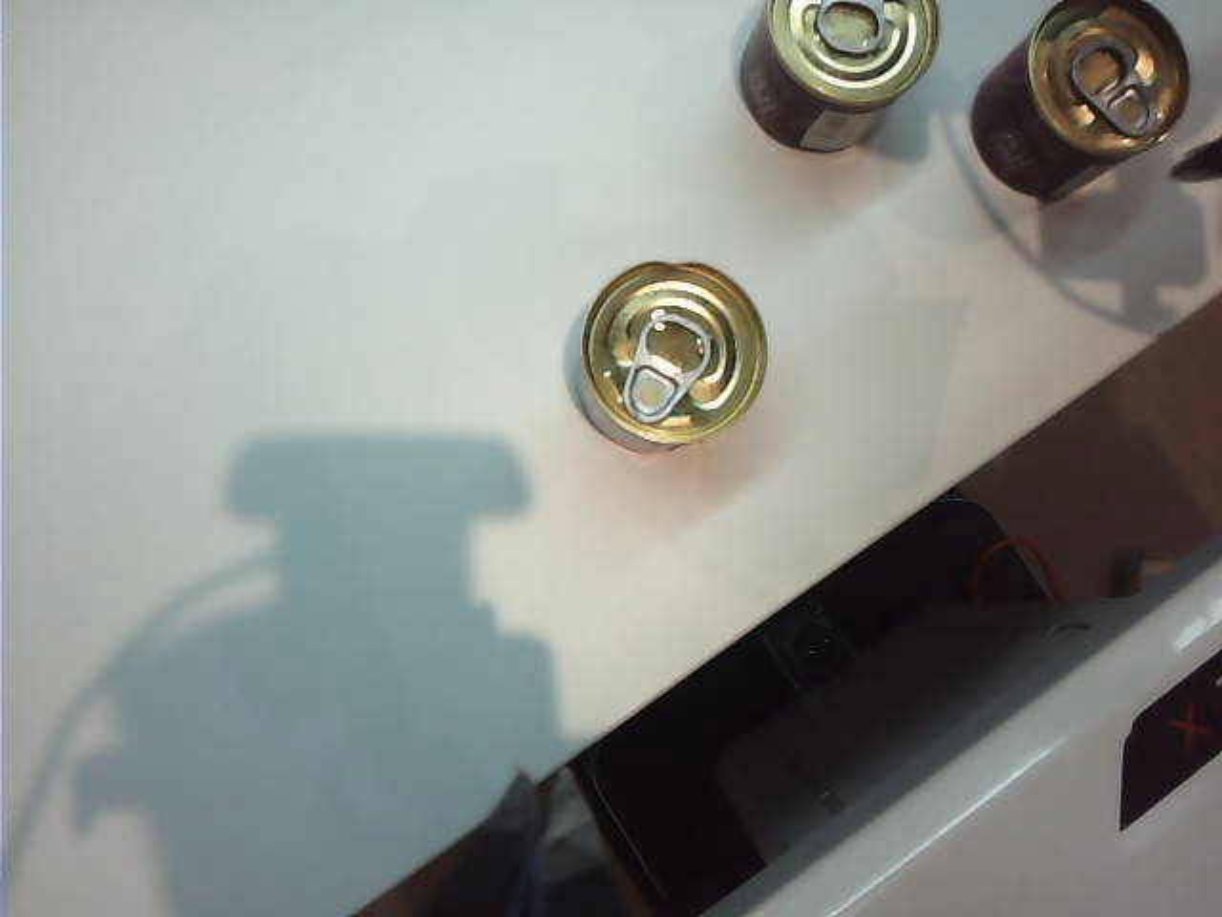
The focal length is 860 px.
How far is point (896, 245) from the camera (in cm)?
29.8
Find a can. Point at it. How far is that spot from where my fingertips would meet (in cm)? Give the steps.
Where the fingertips would meet: at (542, 808), depth: about 9.5 cm
Can: at (1093, 90), depth: about 27.2 cm
Forward = object depth - fingertip depth = 27.2 - 9.5 = 17.7 cm
Right of the fingertips: about 15.5 cm
Down from the fingertips: about -15.3 cm
Distance = sqrt(forward^2 + right^2 + down^2) = sqrt(17.7^2 + 15.5^2 + (-15.3)^2) = 28.1 cm
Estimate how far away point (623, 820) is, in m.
0.92
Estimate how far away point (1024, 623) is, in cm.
70.8
